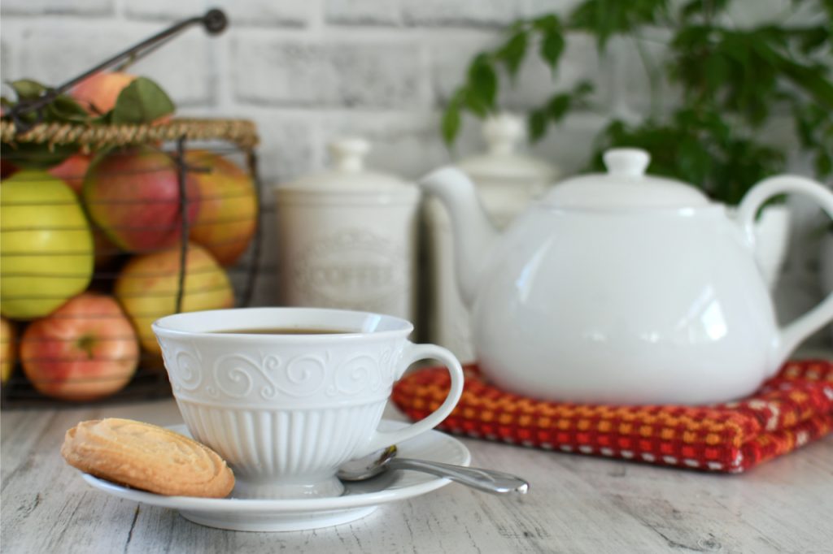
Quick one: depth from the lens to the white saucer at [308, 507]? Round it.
About 54 cm

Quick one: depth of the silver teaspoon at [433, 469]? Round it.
About 59 cm

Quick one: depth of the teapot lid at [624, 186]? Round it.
About 74 cm

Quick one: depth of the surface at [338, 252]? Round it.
About 90 cm

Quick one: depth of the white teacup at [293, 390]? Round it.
About 57 cm

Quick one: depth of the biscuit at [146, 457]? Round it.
About 54 cm

